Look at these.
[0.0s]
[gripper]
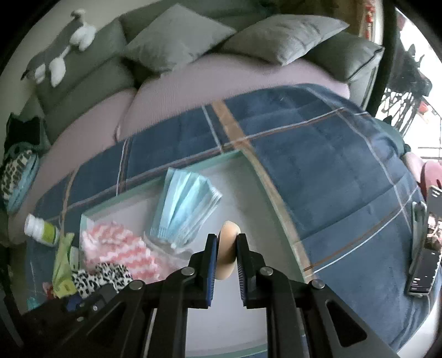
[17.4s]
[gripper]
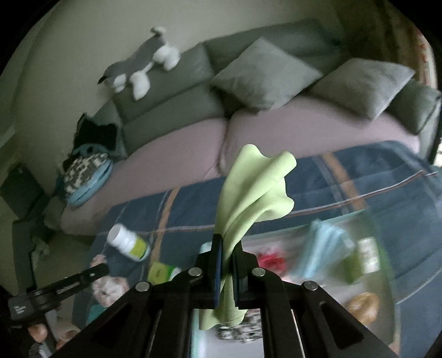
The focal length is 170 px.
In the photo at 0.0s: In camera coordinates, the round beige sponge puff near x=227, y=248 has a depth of 110 millimetres.
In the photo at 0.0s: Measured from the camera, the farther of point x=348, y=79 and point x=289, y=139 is point x=348, y=79.
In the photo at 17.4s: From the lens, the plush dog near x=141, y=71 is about 808 millimetres away.
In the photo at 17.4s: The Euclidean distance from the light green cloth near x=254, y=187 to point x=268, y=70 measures 737 millimetres.
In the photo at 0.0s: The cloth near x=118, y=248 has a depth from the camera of 172 millimetres.
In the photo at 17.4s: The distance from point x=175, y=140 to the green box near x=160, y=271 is 690 millimetres.
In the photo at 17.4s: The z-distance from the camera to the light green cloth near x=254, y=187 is 110 millimetres.
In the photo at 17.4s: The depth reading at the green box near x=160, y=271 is 290 millimetres.
